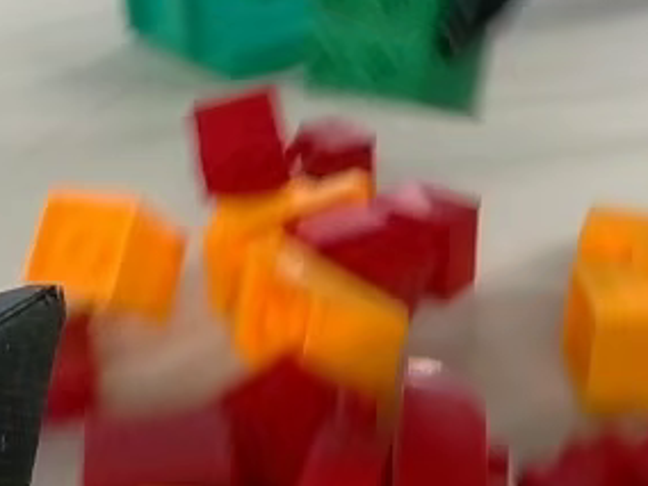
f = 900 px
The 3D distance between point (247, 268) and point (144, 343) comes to 44 mm.
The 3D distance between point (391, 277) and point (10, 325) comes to 189 mm.
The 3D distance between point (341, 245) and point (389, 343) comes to 38 mm.
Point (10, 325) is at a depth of 86 mm.
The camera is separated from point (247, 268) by 263 mm.
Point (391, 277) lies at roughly 268 mm from the camera.
